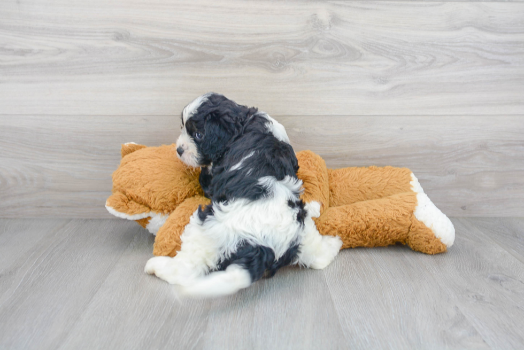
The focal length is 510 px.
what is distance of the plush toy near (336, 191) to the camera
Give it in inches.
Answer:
32.3 inches
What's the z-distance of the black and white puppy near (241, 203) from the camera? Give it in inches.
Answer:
25.7 inches
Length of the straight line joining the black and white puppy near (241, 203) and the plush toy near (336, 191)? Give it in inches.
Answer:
8.7 inches
